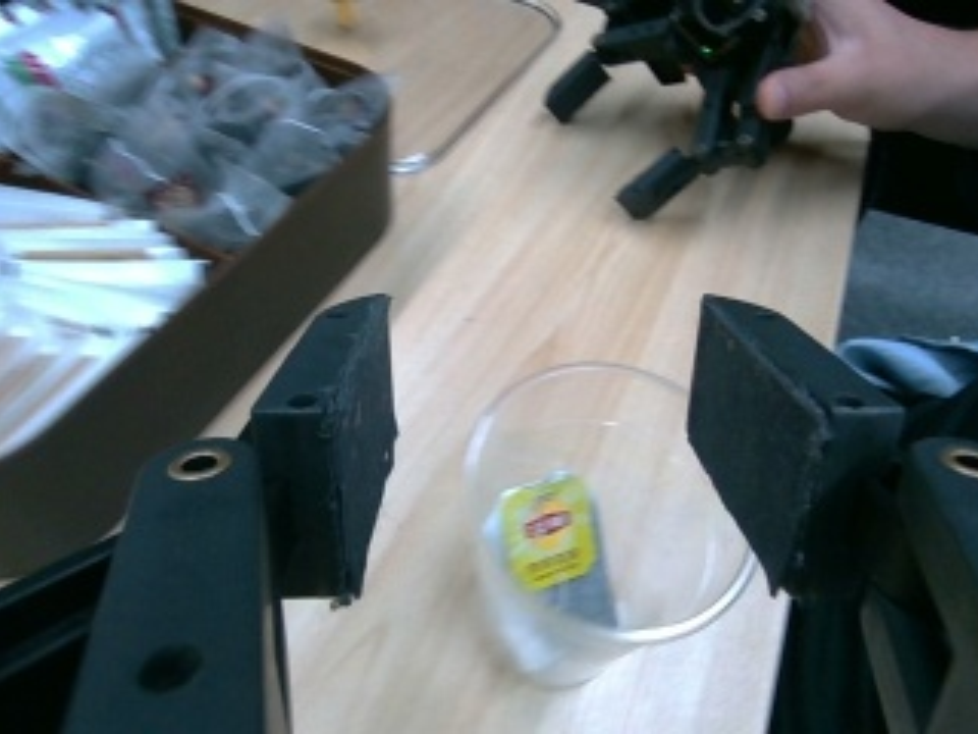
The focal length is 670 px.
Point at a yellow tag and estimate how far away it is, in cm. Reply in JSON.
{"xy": [548, 542], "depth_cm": 20.1}
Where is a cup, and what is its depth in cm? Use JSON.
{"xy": [612, 548], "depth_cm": 22.9}
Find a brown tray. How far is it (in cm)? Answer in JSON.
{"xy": [1, 518], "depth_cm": 19.1}
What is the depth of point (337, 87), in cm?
31.4
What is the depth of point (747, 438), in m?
0.095
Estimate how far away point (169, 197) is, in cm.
25.0
